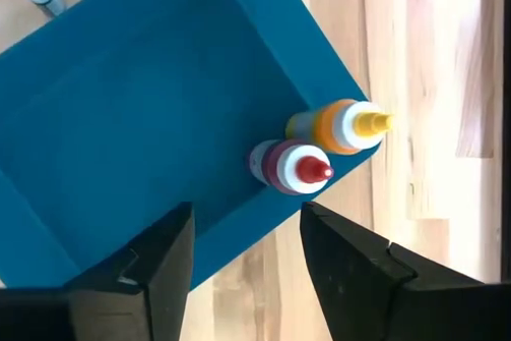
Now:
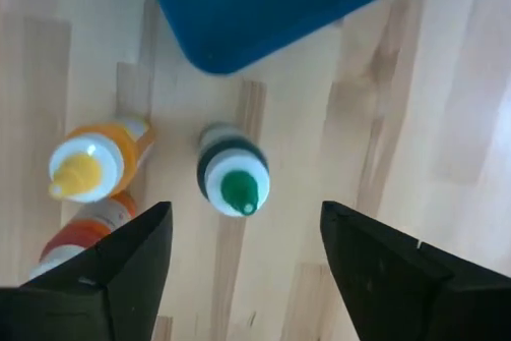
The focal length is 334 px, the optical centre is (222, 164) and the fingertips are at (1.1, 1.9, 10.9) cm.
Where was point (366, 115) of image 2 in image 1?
[247, 311]
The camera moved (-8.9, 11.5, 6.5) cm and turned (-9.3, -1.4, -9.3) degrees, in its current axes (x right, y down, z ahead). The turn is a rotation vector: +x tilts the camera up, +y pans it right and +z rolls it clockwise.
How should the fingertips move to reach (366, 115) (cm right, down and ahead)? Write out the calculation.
In image 1: (247, 311)
Lens distortion: small
With the camera's turn undone = (247, 311) rotated by (9.3, 1.4, 9.3) degrees = (235, 253)
Parallax in y = 253 - 115 = 138 px
Pixels from centre = 253 - 164 = 89 px
Depth = (focal length * move down - pixels from centre * move ahead) / parallax = (334 * 11.5 - 89 * 6.5) / 138 = (3841 - 578.5) / 138 = 3262.5 / 138 = 23.6 cm
Right of the camera = (x - centre x) * depth / focal length = (366 - 222) * 23.6 / 334 = 10.2 cm
Down from the camera = (y - centre y) * depth / focal length = (115 - 164) * 23.6 / 334 = -3.5 cm
From the fingertips = (right, down, depth) - fingertips = (10.2, -3.5, 23.6) - (1.1, 1.9, 10.9) = (9.1, -5.4, 12.7) cm
Between the fingers? no
